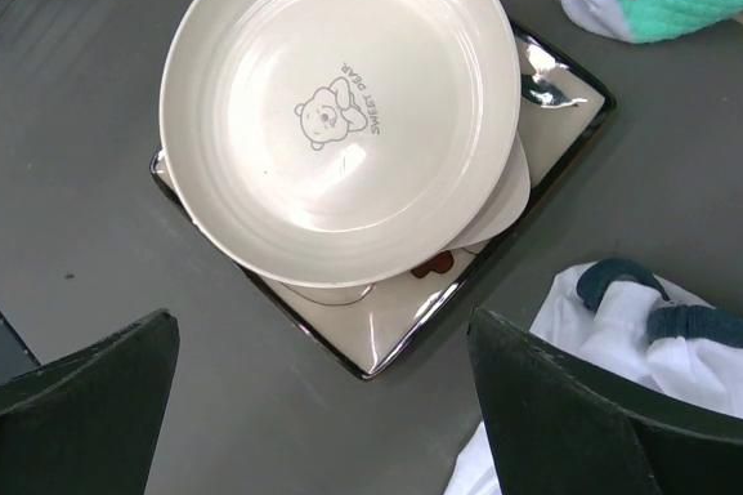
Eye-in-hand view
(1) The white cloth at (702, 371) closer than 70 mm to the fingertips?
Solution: No.
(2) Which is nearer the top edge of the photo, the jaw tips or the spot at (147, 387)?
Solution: The jaw tips.
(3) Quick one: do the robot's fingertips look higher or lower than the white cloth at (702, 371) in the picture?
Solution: Higher.
